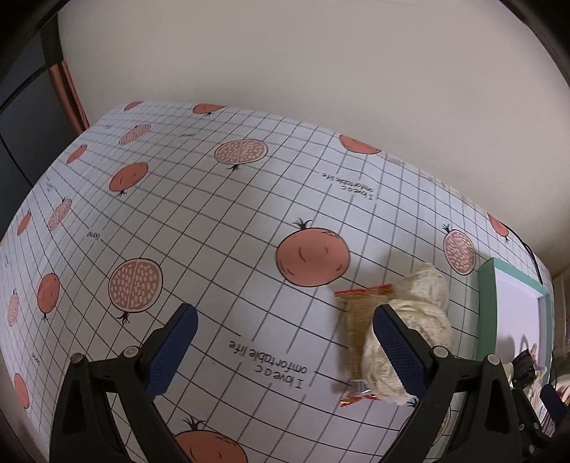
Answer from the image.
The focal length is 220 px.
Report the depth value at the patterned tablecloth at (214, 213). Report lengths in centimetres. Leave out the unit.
23
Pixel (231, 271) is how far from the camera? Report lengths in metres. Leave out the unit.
0.20
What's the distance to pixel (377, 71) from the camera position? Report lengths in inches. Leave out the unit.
9
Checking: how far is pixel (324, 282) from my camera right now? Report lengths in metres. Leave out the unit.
0.19
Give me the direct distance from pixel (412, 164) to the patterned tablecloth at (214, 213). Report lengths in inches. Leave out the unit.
13
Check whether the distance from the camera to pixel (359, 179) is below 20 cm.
no
